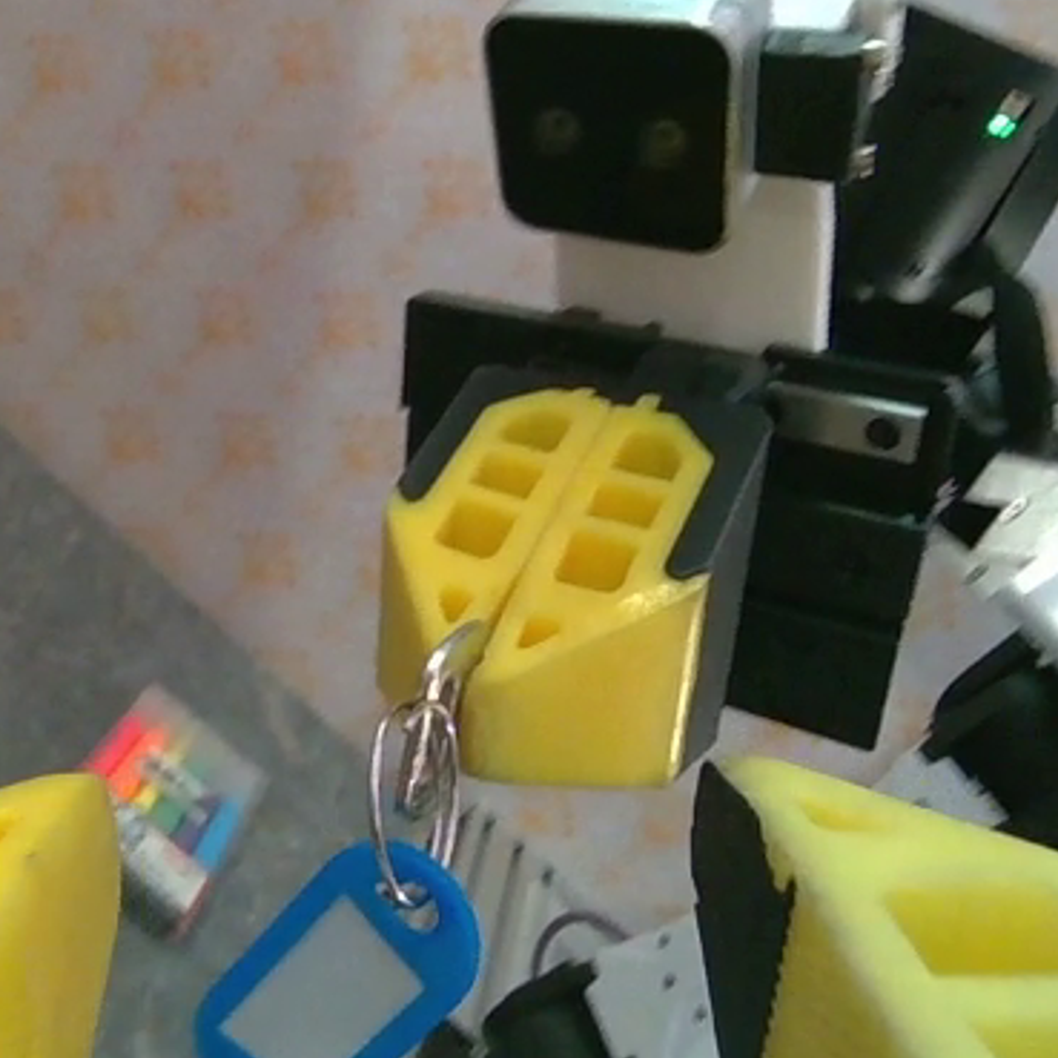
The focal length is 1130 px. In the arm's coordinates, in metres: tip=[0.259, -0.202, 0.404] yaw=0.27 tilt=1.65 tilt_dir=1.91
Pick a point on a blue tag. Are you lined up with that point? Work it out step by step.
Blue tag: pixel (336, 976)
Spot straight below the gripper: below the picture
Offset right in the picture ≈ 0.019 m
Offset up in the picture ≈ 0.023 m
Picture right, in the arm's axes = (cos(yaw), sin(yaw)) = (cos(0.27), sin(0.27)) = (0.964, 0.267)
Picture up, in the arm's axes = (-sin(yaw), cos(yaw)) = (-0.267, 0.964)
Move = offset right · picture right + offset up · picture up = 0.019 · (0.964, 0.267) + 0.023 · (-0.267, 0.964) = (0.012, 0.027) m
Target = tip + move = (0.259, -0.202) + (0.012, 0.027) = (0.271, -0.175) m
Distance to move = √(0.012² + 0.027²) = 0.030 m
Lined up (within 0.02 m)? 0.030 ≥ 0.02, so no
